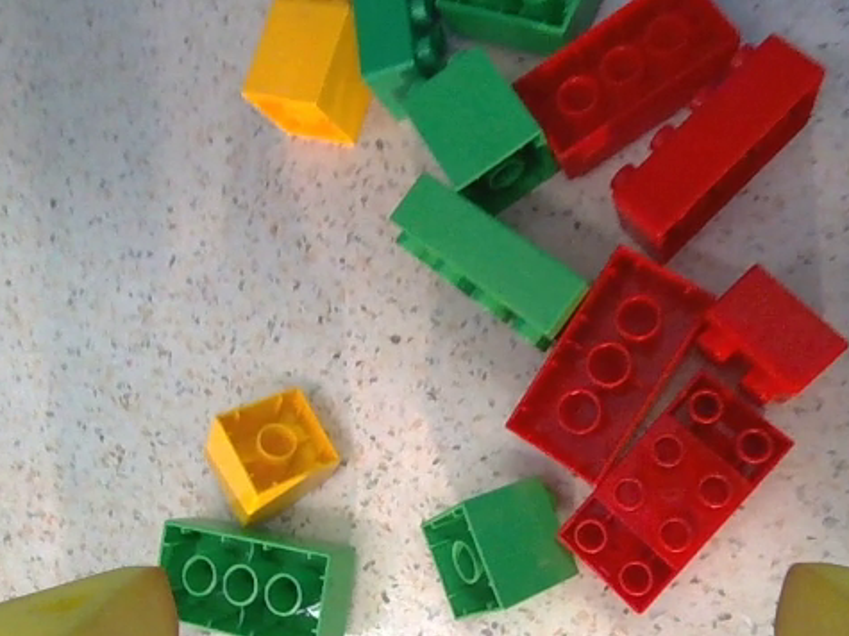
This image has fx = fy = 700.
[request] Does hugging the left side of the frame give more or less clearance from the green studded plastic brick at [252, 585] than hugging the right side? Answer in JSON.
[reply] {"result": "less"}
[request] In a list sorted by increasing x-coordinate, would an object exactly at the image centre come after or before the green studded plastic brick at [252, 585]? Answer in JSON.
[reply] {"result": "after"}
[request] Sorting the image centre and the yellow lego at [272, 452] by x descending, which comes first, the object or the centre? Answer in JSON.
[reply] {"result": "the centre"}
